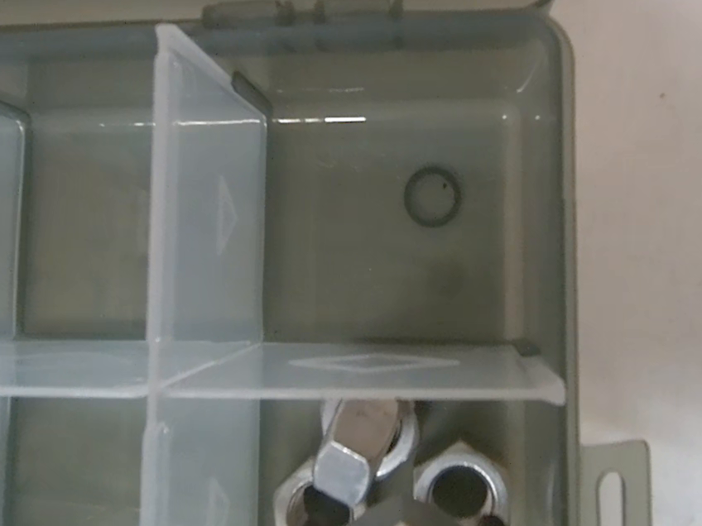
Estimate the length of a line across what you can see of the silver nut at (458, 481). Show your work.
True size ≈ 2.4 cm
Opposite edges: (427, 461), (508, 515)
Size in the image = √((508 - 427)² + (515 - 461)²) = 97 px
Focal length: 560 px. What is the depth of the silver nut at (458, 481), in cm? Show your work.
Depth = focal length · true size / size in the image = 560 · 2.4 / 97 = 13.9 cm
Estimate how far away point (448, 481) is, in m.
0.14
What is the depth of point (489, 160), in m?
0.15
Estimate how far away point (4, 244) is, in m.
0.15
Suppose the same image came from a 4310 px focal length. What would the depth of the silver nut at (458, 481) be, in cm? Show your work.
Depth = focal length · true size / size in the image = 4310 · 2.4 / 97 = 106.6 cm
